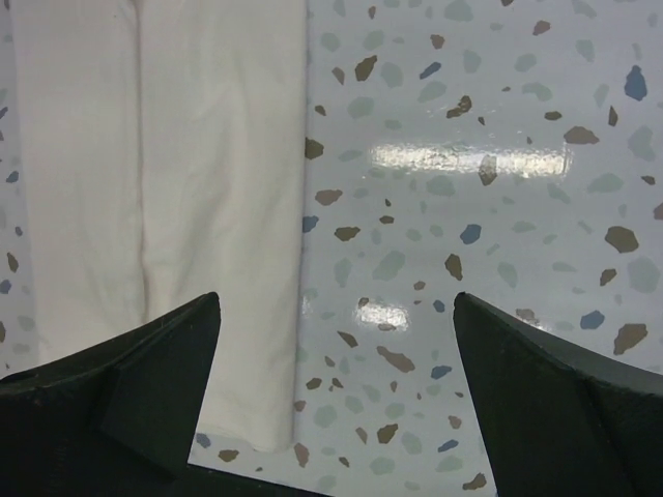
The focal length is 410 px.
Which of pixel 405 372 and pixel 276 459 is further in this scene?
pixel 276 459

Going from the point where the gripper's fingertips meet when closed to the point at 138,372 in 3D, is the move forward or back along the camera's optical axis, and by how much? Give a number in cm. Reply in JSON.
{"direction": "back", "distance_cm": 6.0}

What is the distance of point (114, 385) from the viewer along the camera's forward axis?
80 mm

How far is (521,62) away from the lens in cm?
27.0

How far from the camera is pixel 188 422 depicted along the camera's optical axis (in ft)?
0.387

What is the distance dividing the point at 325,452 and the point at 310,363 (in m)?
0.075

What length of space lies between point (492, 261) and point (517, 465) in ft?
0.673

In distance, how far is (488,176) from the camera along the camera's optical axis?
281 millimetres

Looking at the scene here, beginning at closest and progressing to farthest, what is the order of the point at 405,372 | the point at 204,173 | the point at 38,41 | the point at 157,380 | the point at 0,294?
the point at 157,380
the point at 405,372
the point at 204,173
the point at 38,41
the point at 0,294

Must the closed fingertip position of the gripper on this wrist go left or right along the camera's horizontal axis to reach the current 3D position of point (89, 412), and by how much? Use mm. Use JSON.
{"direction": "left", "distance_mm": 43}

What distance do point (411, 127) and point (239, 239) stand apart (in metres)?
0.157

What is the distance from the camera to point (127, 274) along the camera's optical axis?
35.2 cm

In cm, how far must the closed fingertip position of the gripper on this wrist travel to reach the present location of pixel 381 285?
15.9

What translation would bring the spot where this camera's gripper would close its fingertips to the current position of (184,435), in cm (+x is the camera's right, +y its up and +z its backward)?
(-4.3, -3.4, 3.4)

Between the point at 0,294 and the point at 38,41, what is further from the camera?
the point at 0,294

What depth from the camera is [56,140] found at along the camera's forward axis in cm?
35.5

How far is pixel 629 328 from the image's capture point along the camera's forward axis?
27.1 cm

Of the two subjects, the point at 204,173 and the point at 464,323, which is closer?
the point at 464,323

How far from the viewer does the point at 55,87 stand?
0.350 metres

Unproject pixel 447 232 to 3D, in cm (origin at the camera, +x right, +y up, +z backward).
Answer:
(7.6, 1.6, -29.1)

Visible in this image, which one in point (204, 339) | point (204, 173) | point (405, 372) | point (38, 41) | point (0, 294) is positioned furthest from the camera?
point (0, 294)

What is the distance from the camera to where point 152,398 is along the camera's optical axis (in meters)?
0.096

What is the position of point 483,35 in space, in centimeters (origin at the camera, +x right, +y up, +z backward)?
(9.7, 14.9, -27.4)

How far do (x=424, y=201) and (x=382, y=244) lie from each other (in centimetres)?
4.3

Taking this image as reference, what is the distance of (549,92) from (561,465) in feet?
0.854

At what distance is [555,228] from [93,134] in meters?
0.375

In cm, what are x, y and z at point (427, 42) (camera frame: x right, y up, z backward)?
(6.1, 14.8, -28.2)
